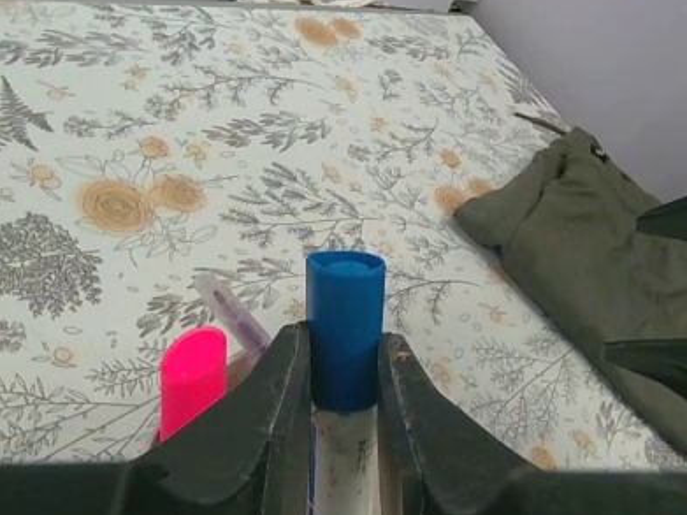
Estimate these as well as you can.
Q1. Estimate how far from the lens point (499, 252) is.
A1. roughly 51.9 centimetres

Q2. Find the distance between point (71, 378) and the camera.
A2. roughly 31.4 centimetres

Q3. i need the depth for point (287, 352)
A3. roughly 12.8 centimetres

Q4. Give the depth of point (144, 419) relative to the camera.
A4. roughly 31.7 centimetres

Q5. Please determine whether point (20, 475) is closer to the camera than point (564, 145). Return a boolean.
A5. true

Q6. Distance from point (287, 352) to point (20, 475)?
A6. roughly 9.4 centimetres

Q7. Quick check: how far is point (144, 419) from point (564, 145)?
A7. roughly 44.2 centimetres

